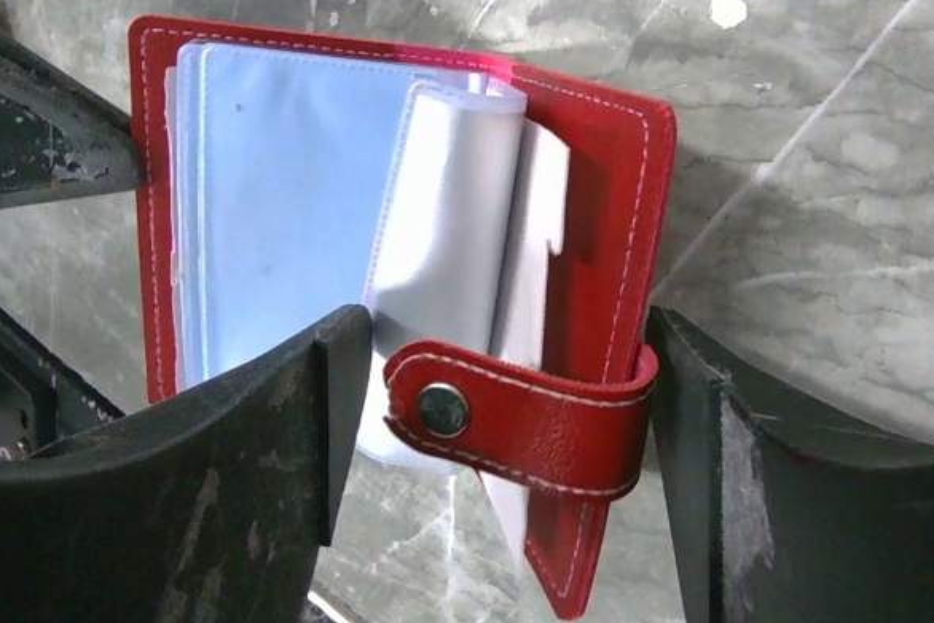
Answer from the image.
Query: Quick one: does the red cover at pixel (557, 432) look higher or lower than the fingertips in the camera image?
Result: In the camera image, the red cover at pixel (557, 432) appears lower than the fingertips.
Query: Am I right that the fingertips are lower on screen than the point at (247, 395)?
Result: No.
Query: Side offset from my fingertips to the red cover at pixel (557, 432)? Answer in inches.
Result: For the red cover at pixel (557, 432): 0.4 inches right.
